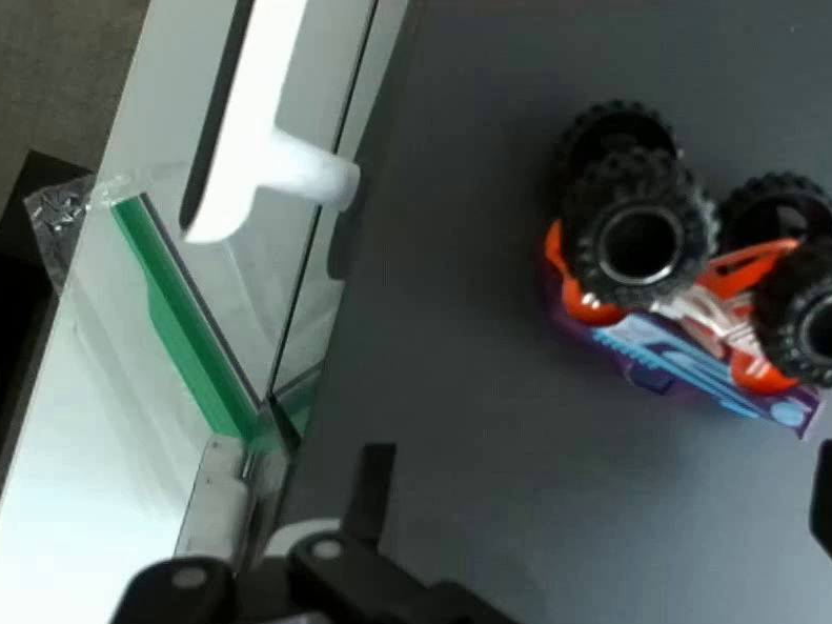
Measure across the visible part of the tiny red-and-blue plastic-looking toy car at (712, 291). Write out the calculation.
Physical size ≈ 5.3 cm
Edges: (667, 393), (764, 176)
Apparent size = √((764 − 667)² + (393 − 176)²) = 238 px
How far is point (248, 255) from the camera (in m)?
0.360
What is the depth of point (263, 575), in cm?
11.8
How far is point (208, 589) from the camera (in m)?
0.105
